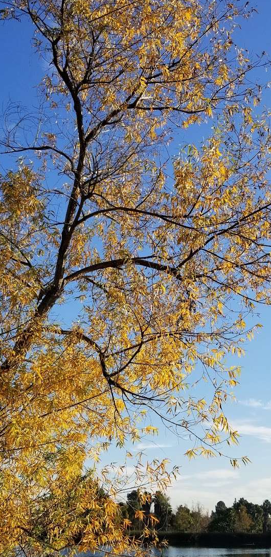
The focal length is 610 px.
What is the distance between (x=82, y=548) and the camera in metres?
5.94

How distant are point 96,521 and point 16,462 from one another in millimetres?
1107

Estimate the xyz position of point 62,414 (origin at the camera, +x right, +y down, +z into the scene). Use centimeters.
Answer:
(-73, 136, 604)

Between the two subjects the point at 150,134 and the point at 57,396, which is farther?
the point at 150,134

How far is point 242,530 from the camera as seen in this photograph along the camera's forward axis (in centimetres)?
6095

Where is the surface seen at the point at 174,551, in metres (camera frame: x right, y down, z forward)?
(3.36, 23.46, 51.20)

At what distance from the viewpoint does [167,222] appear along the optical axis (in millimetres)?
6179

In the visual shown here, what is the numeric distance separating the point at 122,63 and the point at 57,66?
0.70 meters

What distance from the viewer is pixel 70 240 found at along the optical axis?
6789 mm

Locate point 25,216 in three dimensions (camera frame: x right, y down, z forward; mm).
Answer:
(-1181, -667, 6604)

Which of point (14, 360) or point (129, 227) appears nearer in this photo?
point (14, 360)

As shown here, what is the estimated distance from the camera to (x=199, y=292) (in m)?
6.02

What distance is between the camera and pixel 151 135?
713 centimetres

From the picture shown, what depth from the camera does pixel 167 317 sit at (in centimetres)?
575

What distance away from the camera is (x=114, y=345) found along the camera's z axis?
20.9 feet

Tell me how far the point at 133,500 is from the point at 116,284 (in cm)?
217

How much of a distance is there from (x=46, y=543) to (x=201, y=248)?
3.13m

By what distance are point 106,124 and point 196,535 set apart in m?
52.6

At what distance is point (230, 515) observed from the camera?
197 ft

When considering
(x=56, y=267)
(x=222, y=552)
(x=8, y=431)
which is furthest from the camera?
(x=222, y=552)

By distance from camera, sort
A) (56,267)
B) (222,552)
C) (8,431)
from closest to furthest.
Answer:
(8,431), (56,267), (222,552)

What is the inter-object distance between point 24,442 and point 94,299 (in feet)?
6.11
